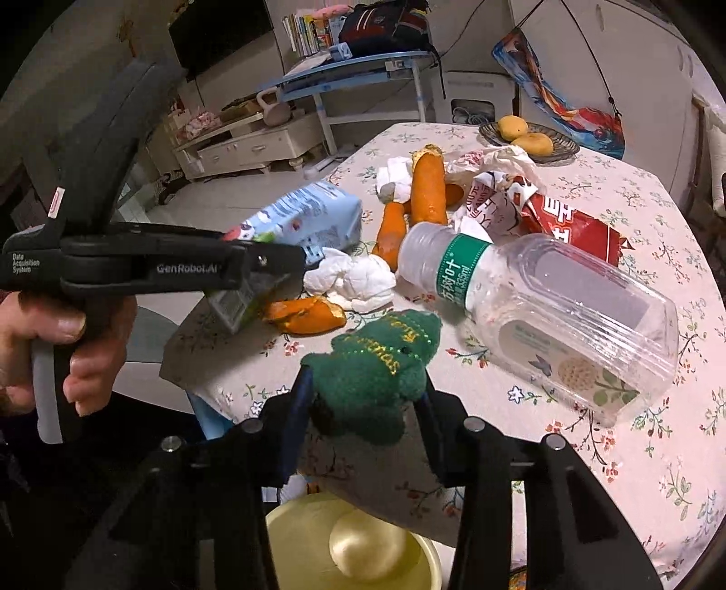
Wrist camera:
Which is nearest the camera out of the point at (x=162, y=162) and the point at (x=242, y=255)?
The point at (x=242, y=255).
Please determine how far apart the point at (x=162, y=162) and the point at (x=579, y=270) are.
407.1 centimetres.
the point at (x=364, y=125) or the point at (x=579, y=270) nearer to camera
The point at (x=579, y=270).
Tell me the distance between the point at (x=512, y=312) and the point at (x=589, y=401).
6.5 centimetres.
How far apart, point to point, are the point at (x=242, y=255) and the point at (x=253, y=262)?
3.6 centimetres.
What's the depth to the point at (x=589, y=401)?
9.6 centimetres.
